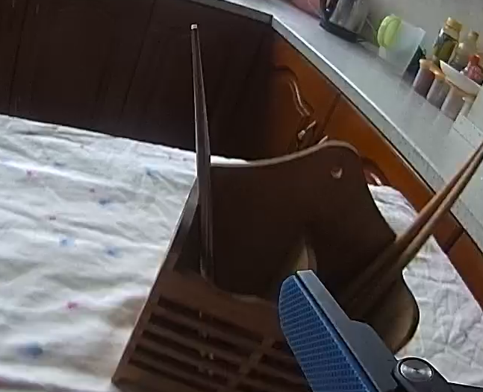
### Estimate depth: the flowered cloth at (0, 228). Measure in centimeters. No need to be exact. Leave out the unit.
34

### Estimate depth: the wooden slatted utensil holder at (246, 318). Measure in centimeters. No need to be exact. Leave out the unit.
24

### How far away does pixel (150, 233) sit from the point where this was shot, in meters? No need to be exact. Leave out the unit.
0.42

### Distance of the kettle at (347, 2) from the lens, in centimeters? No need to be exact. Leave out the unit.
144

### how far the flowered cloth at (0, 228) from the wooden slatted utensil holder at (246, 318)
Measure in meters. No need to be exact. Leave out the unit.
0.22

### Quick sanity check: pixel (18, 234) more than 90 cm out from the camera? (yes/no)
No

